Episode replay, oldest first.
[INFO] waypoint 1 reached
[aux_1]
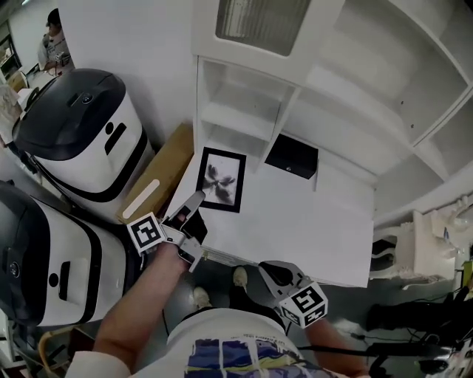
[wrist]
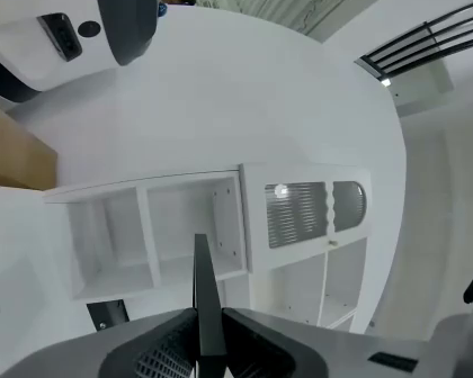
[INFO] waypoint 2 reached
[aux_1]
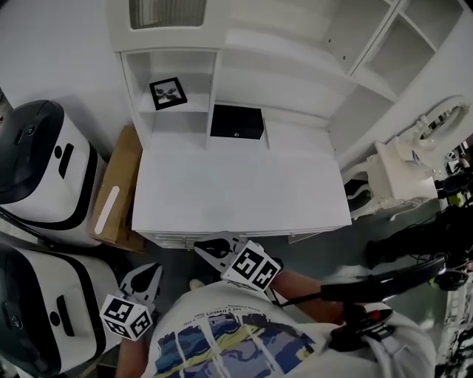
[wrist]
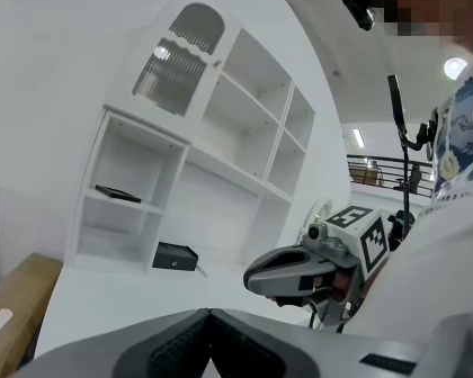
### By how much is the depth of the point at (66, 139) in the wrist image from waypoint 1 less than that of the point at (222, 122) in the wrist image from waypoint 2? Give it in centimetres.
42.5 centimeters.

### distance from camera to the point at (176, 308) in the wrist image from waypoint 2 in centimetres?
38.0 centimeters.

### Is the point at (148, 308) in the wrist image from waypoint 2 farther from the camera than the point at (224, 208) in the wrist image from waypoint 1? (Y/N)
N.

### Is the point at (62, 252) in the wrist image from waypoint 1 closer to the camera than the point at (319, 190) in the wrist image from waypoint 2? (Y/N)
Y.

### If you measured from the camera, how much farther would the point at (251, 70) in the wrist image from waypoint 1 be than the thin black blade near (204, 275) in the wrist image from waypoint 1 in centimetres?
73.7 centimeters.

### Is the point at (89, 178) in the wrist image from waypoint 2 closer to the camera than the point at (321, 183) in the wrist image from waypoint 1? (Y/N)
Y.

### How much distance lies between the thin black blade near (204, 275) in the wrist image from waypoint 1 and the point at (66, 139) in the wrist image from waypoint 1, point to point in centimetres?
78.9 centimeters.

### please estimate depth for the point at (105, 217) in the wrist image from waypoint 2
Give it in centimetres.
58.5 centimeters.

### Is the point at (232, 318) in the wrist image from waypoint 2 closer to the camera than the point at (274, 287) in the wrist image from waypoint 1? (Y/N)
Y.

